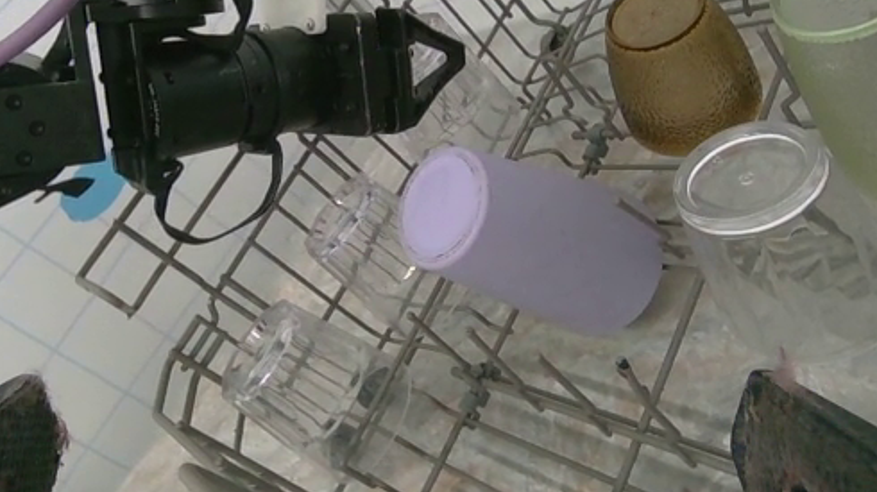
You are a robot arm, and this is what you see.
How far ahead of the fingertips, along the gripper's axis, is the dish rack seen at column 564, row 455? 0.204 m.
How should I move — left/right, up/down — so the gripper aims at the dish rack seen at column 564, row 455? Right 0.097 m, down 0.243 m.
